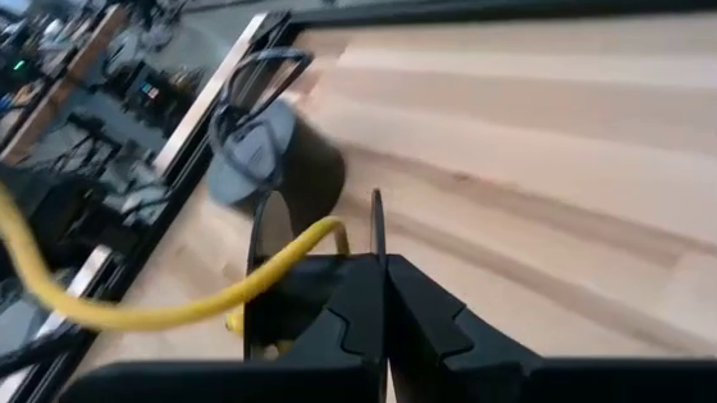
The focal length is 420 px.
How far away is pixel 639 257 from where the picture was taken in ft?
0.709

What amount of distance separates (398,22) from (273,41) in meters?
0.203

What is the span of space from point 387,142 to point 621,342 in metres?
0.227

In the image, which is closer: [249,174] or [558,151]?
[558,151]

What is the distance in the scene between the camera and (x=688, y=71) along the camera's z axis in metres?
0.247

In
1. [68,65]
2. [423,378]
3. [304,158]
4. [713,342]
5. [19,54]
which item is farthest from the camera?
[19,54]

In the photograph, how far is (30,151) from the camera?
155.0 centimetres

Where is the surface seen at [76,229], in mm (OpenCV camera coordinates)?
(-320, 32, 456)

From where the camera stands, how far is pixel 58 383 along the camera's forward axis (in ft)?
1.631

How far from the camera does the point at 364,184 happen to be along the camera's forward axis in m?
0.361

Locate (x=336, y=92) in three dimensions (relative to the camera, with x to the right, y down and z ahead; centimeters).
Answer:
(-2.5, -11.9, 45.3)

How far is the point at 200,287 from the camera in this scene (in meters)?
0.432

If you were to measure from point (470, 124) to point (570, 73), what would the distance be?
0.075 metres

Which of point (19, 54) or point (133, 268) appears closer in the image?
point (133, 268)

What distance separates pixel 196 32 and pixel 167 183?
353.4 centimetres

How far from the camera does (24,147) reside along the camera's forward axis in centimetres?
153.2

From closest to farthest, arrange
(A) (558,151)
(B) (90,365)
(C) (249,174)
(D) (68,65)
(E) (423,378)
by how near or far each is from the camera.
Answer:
(E) (423,378)
(A) (558,151)
(C) (249,174)
(B) (90,365)
(D) (68,65)

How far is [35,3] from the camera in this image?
318.5 cm

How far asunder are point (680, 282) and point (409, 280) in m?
0.186

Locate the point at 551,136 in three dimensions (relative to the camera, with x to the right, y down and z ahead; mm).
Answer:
(127, -43, 278)

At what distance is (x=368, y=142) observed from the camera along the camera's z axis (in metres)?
0.383

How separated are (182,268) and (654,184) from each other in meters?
0.445

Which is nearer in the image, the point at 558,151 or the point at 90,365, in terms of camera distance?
the point at 558,151
